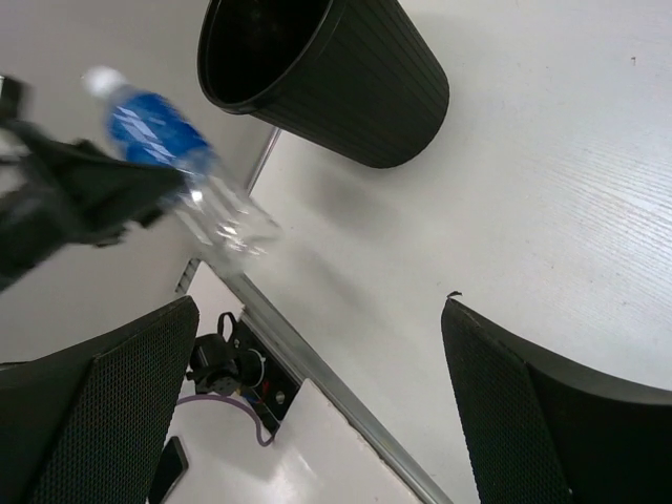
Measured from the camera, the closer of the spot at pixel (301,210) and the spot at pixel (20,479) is the spot at pixel (20,479).
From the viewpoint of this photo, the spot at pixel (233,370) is 630 mm away.
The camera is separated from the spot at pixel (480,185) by 529 mm.
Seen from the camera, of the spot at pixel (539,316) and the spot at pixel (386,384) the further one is the spot at pixel (386,384).
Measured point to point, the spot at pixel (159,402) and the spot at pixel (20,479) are 48 mm apart.
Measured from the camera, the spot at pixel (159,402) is 117 mm away.
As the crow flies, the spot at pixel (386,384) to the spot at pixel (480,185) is 295 mm.
